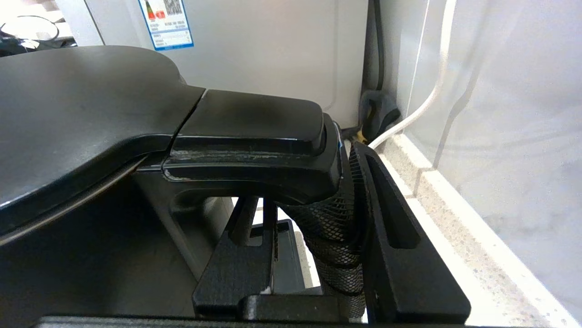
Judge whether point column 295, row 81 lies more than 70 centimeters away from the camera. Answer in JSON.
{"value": false}
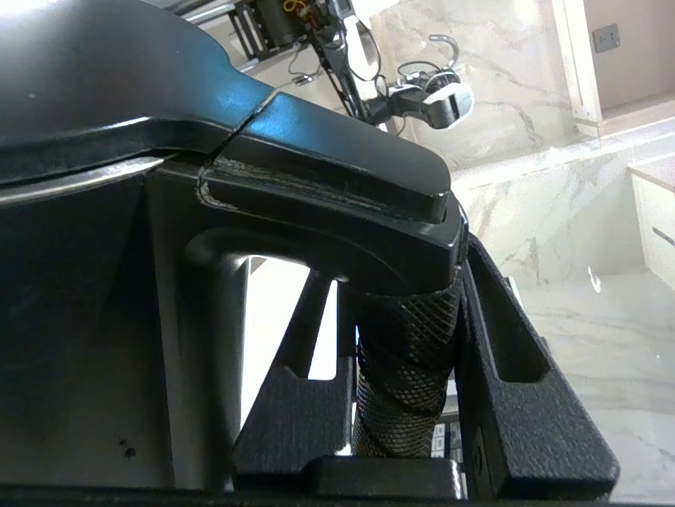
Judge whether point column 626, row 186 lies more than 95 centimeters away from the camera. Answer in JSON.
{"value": true}
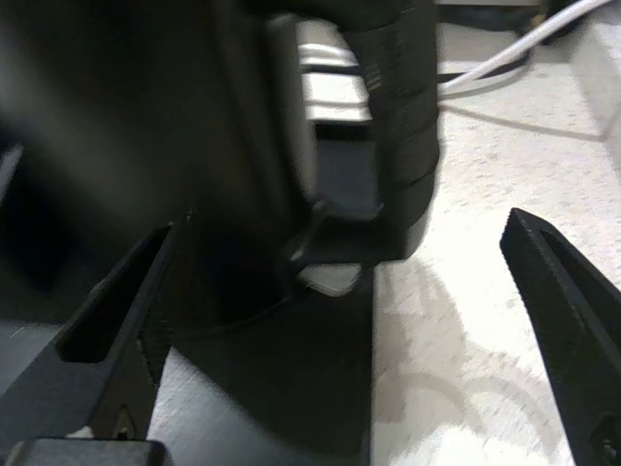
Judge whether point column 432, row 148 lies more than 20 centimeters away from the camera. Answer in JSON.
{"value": false}
